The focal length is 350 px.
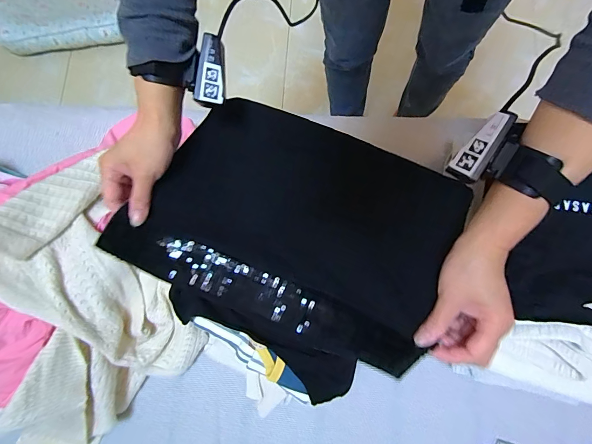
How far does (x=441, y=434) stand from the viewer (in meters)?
0.50

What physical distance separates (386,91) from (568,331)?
91.9cm

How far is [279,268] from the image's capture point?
39.1 centimetres

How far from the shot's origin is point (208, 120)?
1.473ft

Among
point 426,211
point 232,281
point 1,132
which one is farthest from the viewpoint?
point 1,132

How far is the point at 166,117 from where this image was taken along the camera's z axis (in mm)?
363

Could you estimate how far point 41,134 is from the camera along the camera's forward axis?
0.70 meters

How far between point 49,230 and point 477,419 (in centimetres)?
66.4

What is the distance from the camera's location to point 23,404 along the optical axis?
437mm

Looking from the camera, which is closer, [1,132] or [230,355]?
[230,355]

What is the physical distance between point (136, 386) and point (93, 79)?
1.16 meters

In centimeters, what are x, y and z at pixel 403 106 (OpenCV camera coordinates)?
(30.6, -32.7, 98.4)

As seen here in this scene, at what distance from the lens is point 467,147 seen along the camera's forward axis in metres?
0.33

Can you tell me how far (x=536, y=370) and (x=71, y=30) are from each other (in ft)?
5.22

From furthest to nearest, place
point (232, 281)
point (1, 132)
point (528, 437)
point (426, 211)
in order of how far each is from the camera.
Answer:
1. point (1, 132)
2. point (528, 437)
3. point (426, 211)
4. point (232, 281)

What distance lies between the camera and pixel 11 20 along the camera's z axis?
1.22 m

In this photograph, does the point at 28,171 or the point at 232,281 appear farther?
the point at 28,171

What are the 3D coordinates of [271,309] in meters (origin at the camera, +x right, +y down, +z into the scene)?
(-0.027, 0.095, 0.376)

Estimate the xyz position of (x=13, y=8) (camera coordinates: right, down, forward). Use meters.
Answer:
(-1.006, -0.761, 1.233)

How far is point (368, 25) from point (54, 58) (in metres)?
1.23

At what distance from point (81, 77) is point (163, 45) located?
119.4 cm

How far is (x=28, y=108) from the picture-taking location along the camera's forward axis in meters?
0.74
